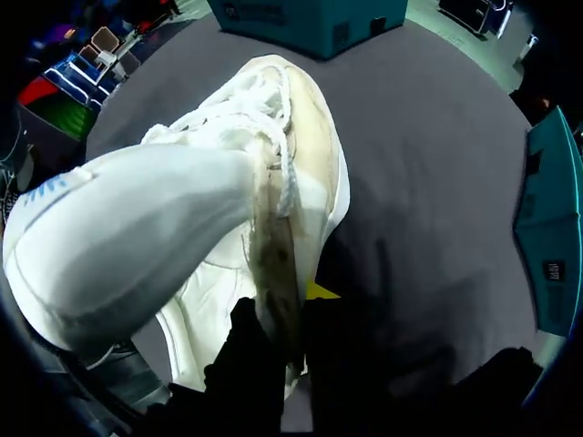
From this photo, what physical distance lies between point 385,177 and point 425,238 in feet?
0.27

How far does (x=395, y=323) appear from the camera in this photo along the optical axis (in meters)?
0.16

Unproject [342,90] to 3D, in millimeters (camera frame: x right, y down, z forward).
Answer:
(64, -161, 222)

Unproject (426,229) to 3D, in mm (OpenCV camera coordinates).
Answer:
(144, 23, 175)

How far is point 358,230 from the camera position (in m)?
0.19

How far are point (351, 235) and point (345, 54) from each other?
0.29m

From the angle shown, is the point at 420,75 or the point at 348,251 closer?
the point at 348,251

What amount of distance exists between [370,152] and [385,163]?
2.2cm

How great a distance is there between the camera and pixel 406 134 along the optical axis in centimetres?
19.7

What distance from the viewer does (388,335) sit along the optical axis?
0.523ft

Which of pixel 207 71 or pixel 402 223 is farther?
pixel 207 71

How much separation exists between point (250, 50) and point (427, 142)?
0.35 m

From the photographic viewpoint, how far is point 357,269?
18.1cm

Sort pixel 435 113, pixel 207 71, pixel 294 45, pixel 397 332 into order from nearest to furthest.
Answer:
pixel 397 332 → pixel 435 113 → pixel 294 45 → pixel 207 71

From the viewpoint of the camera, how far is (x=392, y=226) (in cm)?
18.3

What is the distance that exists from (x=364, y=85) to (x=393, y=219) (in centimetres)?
19.0

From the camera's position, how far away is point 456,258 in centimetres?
16.1

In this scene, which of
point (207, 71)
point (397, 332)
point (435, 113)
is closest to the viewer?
point (397, 332)

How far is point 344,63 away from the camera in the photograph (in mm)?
232

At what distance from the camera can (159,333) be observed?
0.20 m

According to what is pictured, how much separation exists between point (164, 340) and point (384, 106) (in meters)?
0.47

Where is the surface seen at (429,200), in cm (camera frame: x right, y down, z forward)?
(15.1, -0.9, 18.0)
